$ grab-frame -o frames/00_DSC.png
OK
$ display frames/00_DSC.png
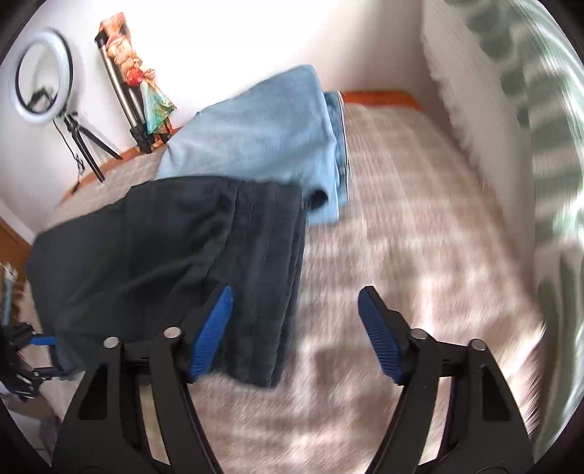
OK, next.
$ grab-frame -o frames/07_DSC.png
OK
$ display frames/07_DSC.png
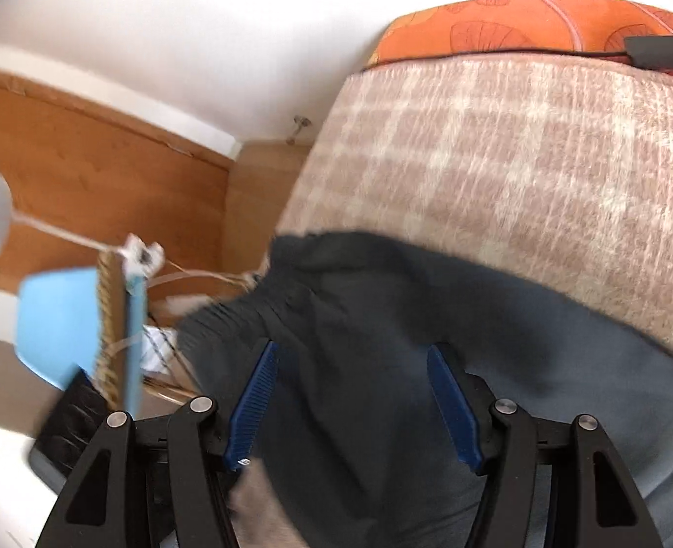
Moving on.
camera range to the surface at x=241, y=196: 122 centimeters
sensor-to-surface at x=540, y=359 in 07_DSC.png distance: 9 centimeters
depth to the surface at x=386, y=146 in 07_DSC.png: 18 centimeters
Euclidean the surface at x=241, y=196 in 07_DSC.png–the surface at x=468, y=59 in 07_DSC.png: 120 centimeters
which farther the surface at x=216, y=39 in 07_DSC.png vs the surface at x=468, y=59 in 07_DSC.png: the surface at x=216, y=39 in 07_DSC.png
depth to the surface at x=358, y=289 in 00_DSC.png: 16 centimeters
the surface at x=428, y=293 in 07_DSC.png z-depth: 13 centimeters
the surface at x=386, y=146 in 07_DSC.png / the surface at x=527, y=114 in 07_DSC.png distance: 9 centimeters
